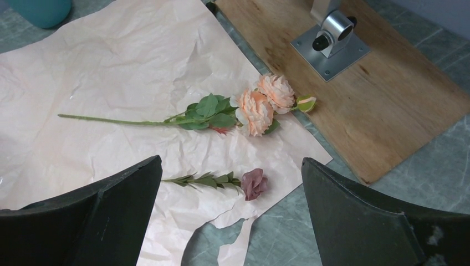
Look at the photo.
- On screen, must the paper at [132, 62] move down or up to reach the separate leafy sprig at [208, 179]?
A: down B: up
- A
- left or right: which way does the separate leafy sprig at [208, 179] go to reach the paper at [132, 62]?
A: right B: left
- B
- Along the gripper's pointing axis, does a displacement of 24 cm leave the fingertips short of the plane level with the paper at [132, 62]?
A: Yes B: No
- A
- If the camera-carrying gripper advances 5.9 cm, do the fingertips stop short of the point even with the separate leafy sprig at [208, 179]?
A: No B: Yes
- B
